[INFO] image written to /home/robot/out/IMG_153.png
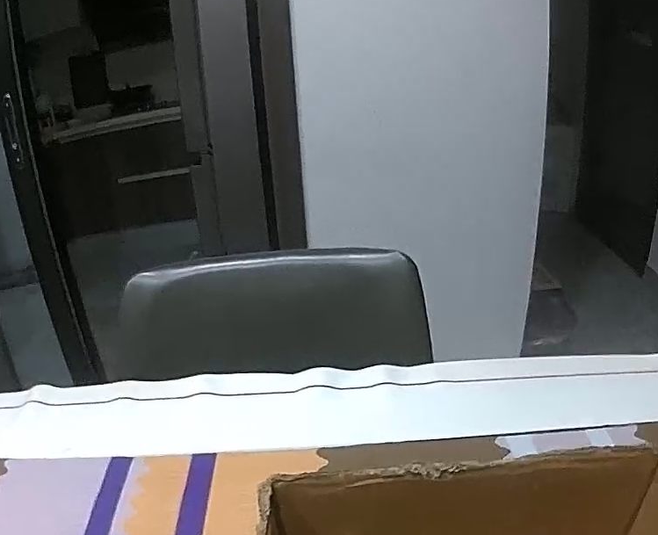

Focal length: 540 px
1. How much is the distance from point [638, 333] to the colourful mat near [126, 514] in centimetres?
218.3
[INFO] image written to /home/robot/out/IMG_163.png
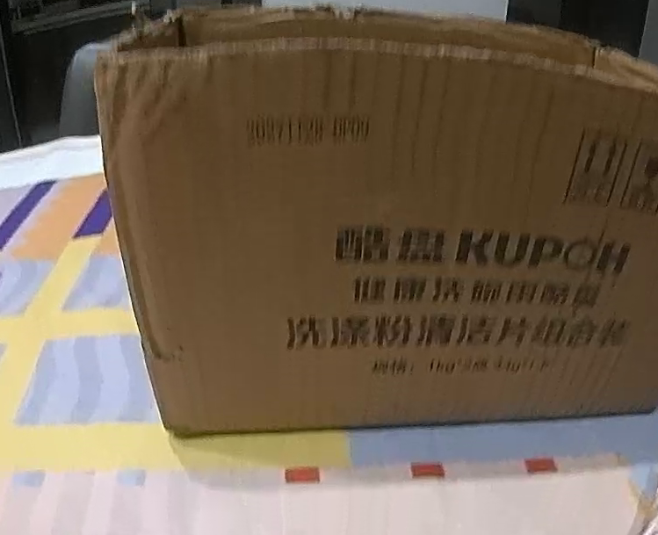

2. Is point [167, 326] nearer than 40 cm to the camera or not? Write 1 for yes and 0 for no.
1
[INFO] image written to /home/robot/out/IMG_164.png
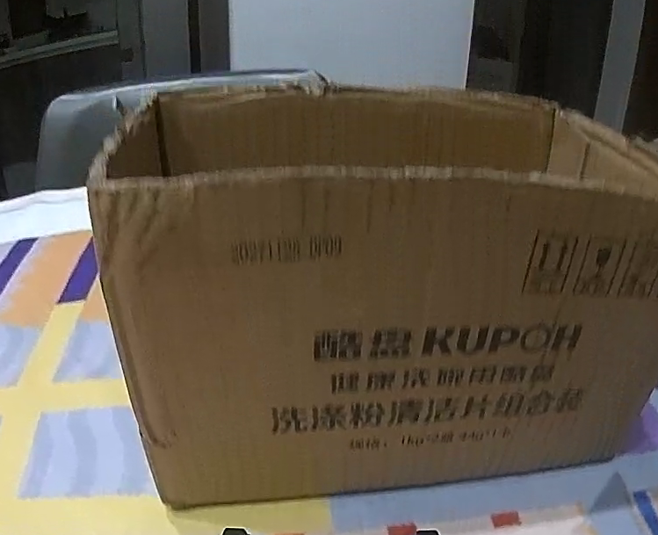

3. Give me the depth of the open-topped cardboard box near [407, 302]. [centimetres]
17.5
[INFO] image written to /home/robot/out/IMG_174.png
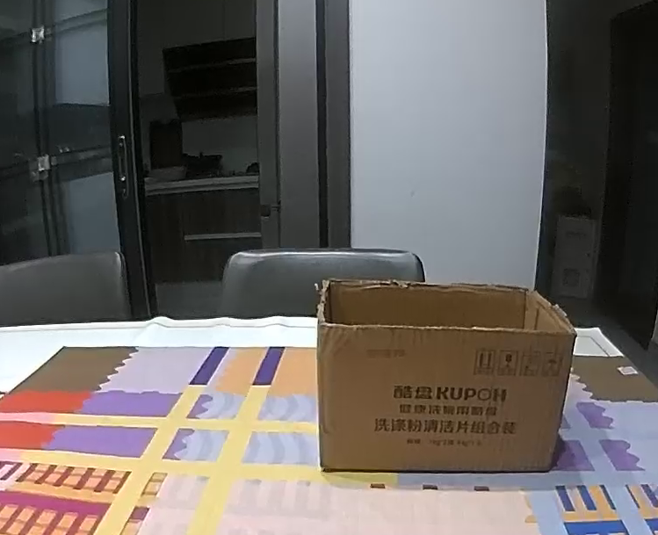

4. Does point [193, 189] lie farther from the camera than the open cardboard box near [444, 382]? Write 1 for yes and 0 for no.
1
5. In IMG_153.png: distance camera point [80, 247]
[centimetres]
321.3
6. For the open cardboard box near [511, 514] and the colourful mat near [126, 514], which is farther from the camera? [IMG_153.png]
colourful mat
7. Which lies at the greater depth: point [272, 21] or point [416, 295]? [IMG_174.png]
point [272, 21]
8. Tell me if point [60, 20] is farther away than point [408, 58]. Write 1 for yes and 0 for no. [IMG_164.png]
1
